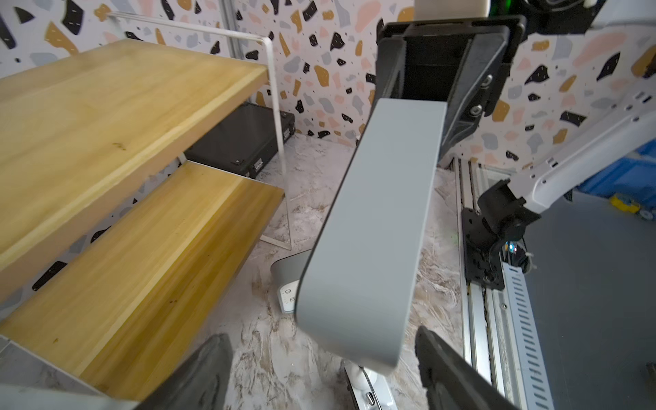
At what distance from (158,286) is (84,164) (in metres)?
0.176

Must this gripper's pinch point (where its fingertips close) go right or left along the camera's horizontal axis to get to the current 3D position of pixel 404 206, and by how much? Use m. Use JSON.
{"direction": "right", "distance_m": 0.034}

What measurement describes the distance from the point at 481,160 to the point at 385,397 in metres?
0.693

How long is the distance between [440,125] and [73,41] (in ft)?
1.932

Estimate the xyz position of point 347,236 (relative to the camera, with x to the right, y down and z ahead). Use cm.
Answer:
(1.0, 0.9, 9.5)

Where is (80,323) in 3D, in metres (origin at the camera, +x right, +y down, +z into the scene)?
(-0.255, 0.108, 0.239)

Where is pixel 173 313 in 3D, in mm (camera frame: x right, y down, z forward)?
(-164, 102, 251)

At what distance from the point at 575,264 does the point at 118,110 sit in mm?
805

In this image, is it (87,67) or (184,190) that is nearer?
(87,67)

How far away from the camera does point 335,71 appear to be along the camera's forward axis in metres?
0.675

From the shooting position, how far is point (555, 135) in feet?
1.974

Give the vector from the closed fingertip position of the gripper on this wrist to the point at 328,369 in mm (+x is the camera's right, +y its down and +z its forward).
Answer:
(7, 181, 269)

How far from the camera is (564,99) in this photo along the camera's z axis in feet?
1.799

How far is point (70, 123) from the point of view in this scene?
0.162 metres

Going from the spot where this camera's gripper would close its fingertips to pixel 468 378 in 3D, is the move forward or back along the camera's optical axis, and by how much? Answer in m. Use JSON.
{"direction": "back", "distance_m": 0.030}

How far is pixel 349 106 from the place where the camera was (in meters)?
0.729

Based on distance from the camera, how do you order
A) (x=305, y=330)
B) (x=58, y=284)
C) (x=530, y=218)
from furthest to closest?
(x=530, y=218), (x=58, y=284), (x=305, y=330)

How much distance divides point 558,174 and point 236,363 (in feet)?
1.904

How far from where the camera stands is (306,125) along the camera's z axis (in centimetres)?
81.9

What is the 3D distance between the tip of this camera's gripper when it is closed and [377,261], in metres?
0.040

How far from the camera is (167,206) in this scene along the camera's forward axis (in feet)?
1.127

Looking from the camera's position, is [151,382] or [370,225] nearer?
[370,225]

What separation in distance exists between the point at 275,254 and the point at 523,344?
0.478 metres

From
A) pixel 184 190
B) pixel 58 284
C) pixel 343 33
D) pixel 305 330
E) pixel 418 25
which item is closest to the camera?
pixel 305 330

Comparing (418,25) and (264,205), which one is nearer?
(418,25)

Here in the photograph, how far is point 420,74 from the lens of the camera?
191 mm

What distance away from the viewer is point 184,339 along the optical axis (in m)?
0.236
